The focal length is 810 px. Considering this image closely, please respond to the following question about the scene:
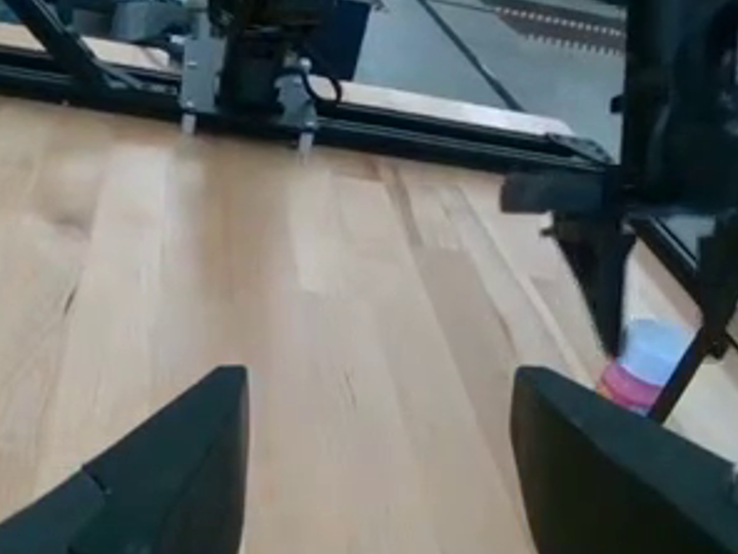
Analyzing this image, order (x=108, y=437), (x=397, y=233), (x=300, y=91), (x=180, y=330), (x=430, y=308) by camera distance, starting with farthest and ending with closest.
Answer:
1. (x=300, y=91)
2. (x=397, y=233)
3. (x=430, y=308)
4. (x=180, y=330)
5. (x=108, y=437)

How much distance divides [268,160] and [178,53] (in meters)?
0.21

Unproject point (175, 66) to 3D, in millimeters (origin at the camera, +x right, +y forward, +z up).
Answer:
(-196, 802, 213)

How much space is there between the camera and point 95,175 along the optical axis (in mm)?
603

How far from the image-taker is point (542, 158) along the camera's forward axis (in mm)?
826

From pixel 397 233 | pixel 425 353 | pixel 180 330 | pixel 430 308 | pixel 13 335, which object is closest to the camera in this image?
pixel 13 335

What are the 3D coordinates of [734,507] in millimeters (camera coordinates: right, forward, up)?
(30, 69, -19)

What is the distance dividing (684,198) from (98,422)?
30.0 cm

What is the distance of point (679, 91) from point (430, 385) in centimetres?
21.5

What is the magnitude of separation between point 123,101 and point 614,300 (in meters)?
0.47

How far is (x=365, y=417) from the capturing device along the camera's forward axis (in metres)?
0.45

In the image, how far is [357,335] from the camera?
0.52m

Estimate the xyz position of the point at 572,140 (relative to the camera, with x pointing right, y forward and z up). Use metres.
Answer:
(0.216, 0.883, 0.146)

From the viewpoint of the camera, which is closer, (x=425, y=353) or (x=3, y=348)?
(x=3, y=348)

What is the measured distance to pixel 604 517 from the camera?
88 mm

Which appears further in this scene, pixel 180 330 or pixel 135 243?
pixel 135 243

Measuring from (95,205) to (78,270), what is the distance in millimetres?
84

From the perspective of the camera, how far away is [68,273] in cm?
49.1

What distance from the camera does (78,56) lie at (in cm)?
67.9

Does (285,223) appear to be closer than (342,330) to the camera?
No

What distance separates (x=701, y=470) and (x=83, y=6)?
3.23m

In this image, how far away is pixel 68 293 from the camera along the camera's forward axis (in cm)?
47.4

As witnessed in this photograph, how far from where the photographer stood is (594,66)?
185.05 inches
